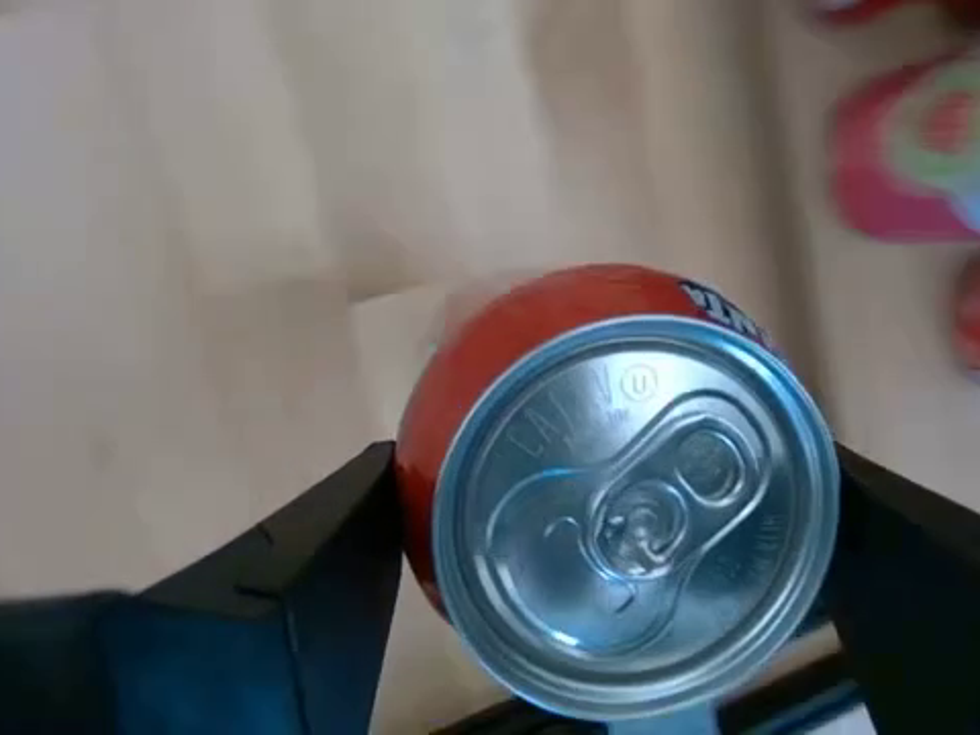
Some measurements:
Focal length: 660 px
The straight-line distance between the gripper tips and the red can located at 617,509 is 2.6 cm.
